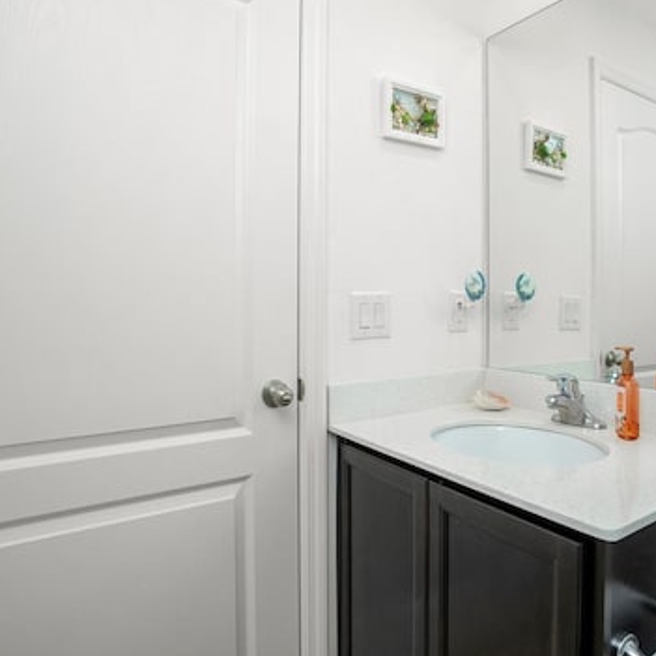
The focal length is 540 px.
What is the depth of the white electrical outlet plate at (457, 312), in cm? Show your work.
Endpoints: (459, 292), (458, 332)
Real size ≈ 13.2 cm
Apparent size = √((459 - 458)² + (332 - 292)²) = 40 px
Distance from the camera = focal length × real size / apparent size = 540 × 13.2 / 40 = 178.2 cm
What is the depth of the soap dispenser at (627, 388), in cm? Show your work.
Endpoints: (629, 346), (628, 441)
Real size ≈ 23.8 cm
Apparent size = √((629 - 628)² + (441 - 346)²) = 95 px
Distance from the camera = focal length × real size / apparent size = 540 × 23.8 / 95 = 135.3 cm
